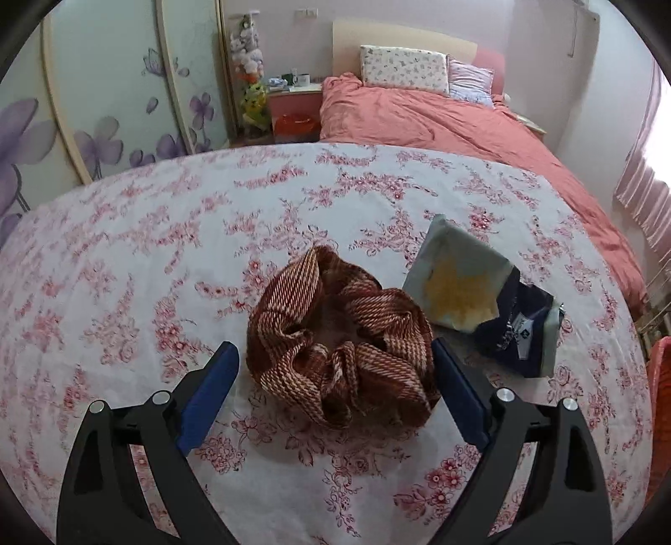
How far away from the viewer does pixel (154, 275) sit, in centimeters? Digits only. 15.9
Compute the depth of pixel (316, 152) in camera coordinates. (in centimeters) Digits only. 26.6
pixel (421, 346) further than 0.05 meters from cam Yes
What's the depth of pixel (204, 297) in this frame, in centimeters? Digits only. 15.0
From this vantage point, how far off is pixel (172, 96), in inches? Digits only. 39.9
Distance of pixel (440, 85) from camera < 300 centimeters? Yes
